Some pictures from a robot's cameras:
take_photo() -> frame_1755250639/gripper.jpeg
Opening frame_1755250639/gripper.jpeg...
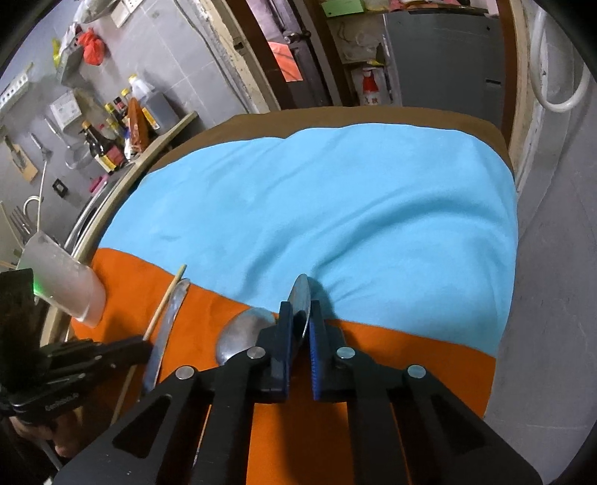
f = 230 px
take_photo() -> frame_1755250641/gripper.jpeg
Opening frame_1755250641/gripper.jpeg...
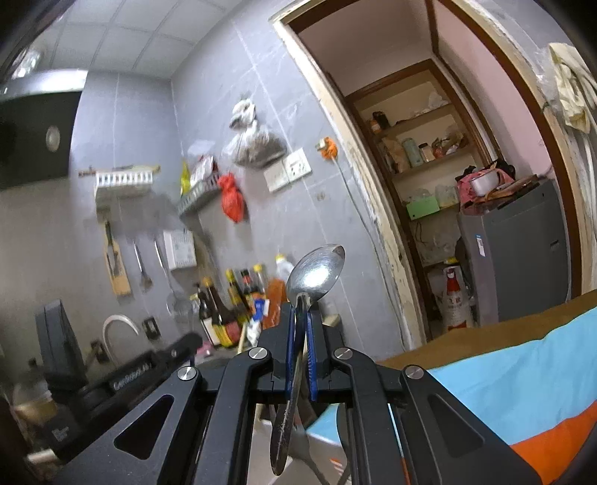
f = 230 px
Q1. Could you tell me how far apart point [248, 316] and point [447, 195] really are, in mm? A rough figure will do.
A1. 1680

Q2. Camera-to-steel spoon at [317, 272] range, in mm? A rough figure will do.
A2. 116

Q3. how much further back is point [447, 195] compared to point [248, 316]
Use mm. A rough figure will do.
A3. 669

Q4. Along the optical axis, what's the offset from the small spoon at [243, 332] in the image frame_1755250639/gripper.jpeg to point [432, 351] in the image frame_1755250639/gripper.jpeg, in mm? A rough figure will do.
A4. -32

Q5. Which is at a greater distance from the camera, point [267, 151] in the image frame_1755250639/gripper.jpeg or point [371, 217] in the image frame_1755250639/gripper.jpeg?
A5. point [267, 151] in the image frame_1755250639/gripper.jpeg

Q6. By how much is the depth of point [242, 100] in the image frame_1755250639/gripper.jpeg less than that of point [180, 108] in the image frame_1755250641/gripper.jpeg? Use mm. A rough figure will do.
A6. 473

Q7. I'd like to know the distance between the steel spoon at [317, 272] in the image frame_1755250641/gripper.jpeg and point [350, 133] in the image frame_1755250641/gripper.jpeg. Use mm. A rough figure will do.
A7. 626

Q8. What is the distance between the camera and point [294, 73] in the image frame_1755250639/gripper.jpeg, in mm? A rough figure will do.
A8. 985

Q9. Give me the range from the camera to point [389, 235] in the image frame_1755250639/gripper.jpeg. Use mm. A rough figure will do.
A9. 122

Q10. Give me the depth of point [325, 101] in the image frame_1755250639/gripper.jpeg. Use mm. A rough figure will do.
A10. 1098

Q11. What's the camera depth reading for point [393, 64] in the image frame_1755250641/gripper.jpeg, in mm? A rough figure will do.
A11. 1376

